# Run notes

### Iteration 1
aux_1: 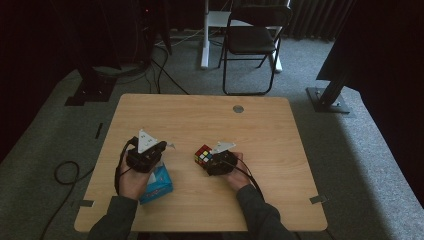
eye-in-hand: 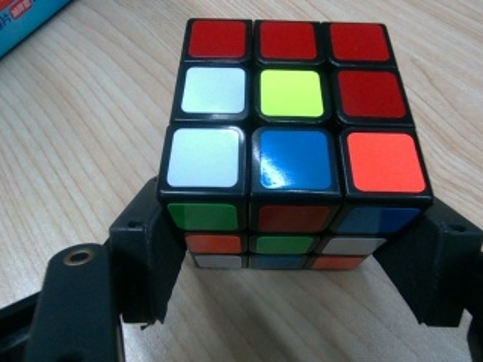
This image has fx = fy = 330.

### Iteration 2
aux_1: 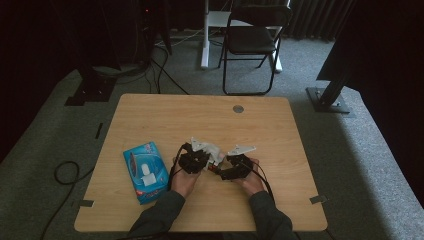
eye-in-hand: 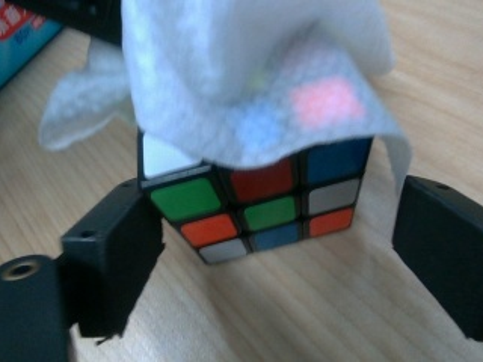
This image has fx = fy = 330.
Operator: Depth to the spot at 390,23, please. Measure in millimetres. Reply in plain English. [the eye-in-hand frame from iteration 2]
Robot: Its depth is about 175 millimetres.
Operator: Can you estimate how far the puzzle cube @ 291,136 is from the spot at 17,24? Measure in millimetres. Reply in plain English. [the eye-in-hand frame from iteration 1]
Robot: Best guess: 169 millimetres.
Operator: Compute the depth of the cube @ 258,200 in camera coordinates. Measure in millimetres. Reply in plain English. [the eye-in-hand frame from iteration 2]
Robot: Looks like 80 millimetres.
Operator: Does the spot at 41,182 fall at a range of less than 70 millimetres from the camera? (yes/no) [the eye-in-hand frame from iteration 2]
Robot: no
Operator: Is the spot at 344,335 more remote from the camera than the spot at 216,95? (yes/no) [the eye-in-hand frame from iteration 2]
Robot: yes
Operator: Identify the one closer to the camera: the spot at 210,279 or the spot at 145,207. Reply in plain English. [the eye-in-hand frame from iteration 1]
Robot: Should be the spot at 145,207.
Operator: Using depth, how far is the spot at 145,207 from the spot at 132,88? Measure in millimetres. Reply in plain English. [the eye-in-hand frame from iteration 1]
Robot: Close to 102 millimetres.
